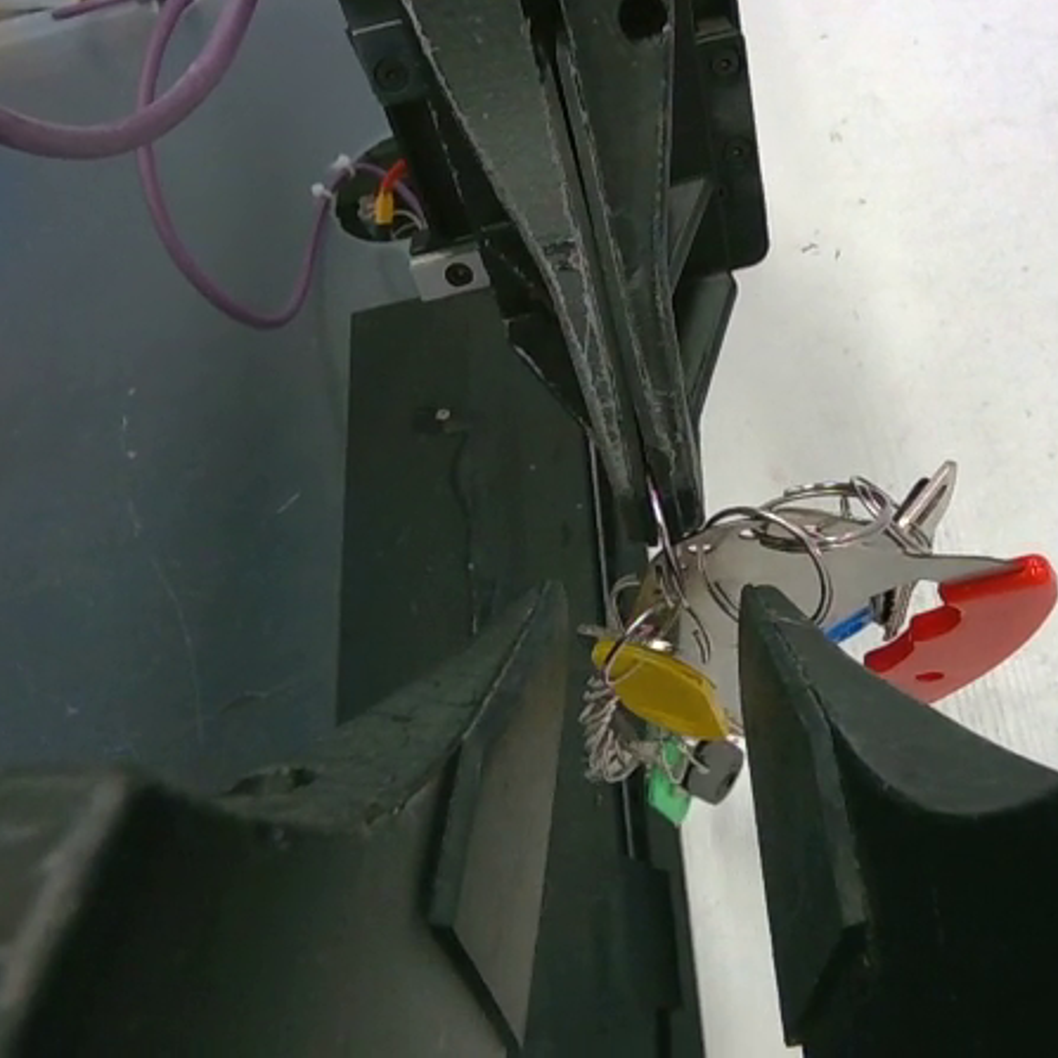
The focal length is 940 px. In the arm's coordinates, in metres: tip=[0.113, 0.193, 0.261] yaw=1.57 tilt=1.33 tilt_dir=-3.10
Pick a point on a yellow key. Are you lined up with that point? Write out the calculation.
Yellow key: pixel (659, 689)
Where the gripper would land if it went straight down: (673, 645)
Error right in the image: about -0.004 m
Error up in the image: about -0.006 m
Image right, in the arm's axes = (cos(yaw), sin(yaw)) = (cos(1.57), sin(1.57)) = (0.001, 1.000)
Image up, in the arm's axes = (-sin(yaw), cos(yaw)) = (-1.000, 0.001)
Move = error right * image right + error up * image up = -0.004 * (0.001, 1.000) + (-0.006) * (-1.000, 0.001) = (0.006, -0.004) m
New position = tip + move = (0.113, 0.193) + (0.006, -0.004) = (0.119, 0.189) m
Distance to move = sqrt(0.006^2 + (-0.004)^2) = 0.007 m
Lined up (within 0.02 m)? 0.007 < 0.02, so yes
